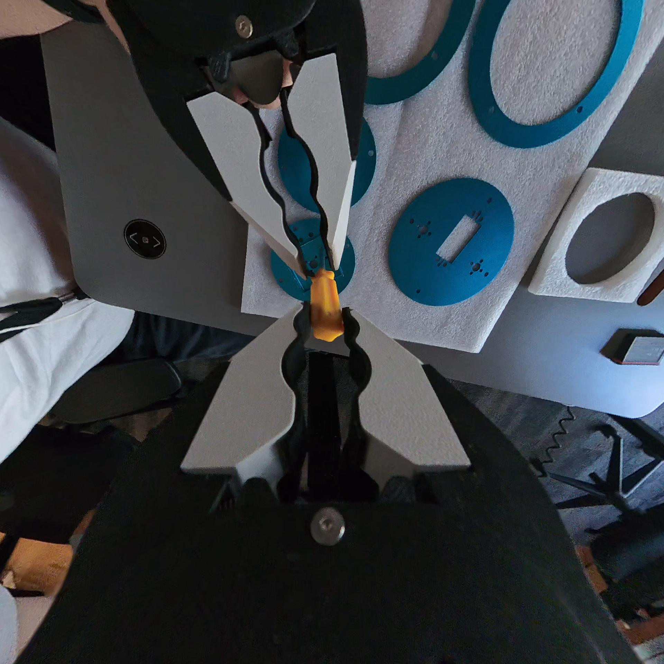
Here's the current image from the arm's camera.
The surface at (425,137) lies at a distance from the surface at (51,276) of about 36.4 cm.
As far as I can tell, the surface at (43,234) is 26.0 cm from the camera.
In this image, the depth of the surface at (580,473) is roughly 168.4 cm.
From the viewpoint of this photo, the surface at (594,452) is 159.1 cm away.
The estimated depth of the surface at (561,384) from the camera is 37.4 cm.
Measured from the camera, the surface at (425,137) is 22.5 cm away.
Measured in 3D, the distance from the surface at (203,211) to the surface at (580,473) is 236.9 cm.
From where the picture was taken, the surface at (203,211) is about 24.4 cm away.
